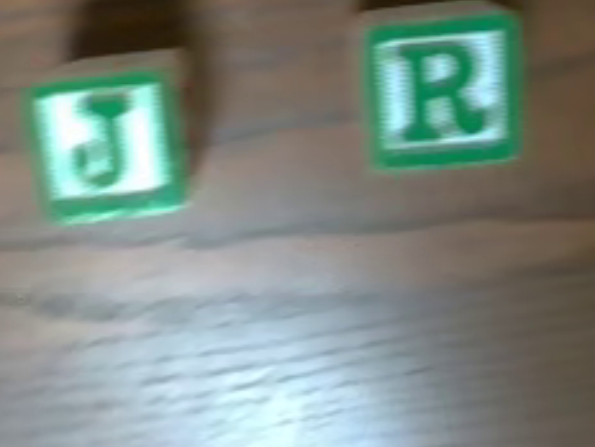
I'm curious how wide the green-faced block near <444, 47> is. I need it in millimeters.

31 mm

